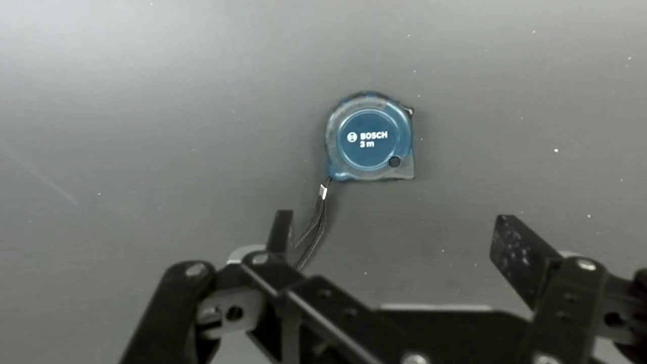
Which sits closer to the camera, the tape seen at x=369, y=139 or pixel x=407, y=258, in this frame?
The tape seen at x=369, y=139.

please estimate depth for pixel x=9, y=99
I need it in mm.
289 mm.

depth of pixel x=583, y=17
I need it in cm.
25.2 cm.

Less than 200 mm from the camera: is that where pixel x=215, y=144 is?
No.

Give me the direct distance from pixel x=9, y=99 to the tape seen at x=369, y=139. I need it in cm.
28.0 cm.

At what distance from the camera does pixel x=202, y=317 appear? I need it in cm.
10.0 cm.

